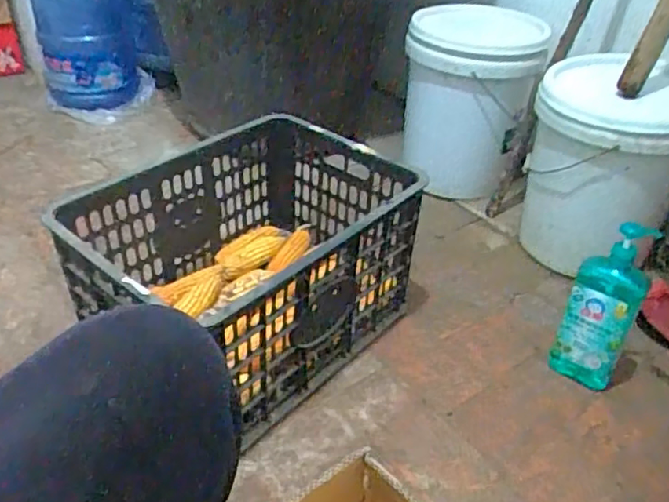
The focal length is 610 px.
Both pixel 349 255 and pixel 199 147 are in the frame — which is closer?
pixel 349 255

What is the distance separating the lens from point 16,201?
4.512ft

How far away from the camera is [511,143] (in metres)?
1.535

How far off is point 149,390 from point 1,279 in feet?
3.089

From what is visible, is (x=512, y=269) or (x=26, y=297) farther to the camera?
(x=512, y=269)

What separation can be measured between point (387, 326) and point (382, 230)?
0.235 meters

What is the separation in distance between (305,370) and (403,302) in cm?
28.2

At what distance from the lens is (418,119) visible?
154.3 cm

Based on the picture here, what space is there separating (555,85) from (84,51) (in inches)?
54.34

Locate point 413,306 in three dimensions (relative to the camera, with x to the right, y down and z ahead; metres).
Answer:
(0.153, 0.107, 1.180)

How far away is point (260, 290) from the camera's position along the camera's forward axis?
0.736 meters

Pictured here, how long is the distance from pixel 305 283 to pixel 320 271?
0.087 ft

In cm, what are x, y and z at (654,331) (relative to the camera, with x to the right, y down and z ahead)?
(61.9, 15.6, 117.8)

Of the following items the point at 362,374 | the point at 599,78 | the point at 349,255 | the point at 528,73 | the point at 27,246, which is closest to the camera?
the point at 349,255

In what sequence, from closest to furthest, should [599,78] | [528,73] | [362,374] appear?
[362,374] → [599,78] → [528,73]

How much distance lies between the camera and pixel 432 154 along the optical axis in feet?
5.125

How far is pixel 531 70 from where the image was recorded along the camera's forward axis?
4.916 feet

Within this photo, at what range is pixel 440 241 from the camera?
4.735 ft

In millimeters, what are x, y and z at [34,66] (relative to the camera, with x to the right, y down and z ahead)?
(-990, -611, 2012)

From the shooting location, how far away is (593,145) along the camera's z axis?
1.174m

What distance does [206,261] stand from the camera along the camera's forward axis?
1.169 meters

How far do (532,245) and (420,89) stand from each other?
18.69 inches

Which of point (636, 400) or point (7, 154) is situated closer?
point (636, 400)
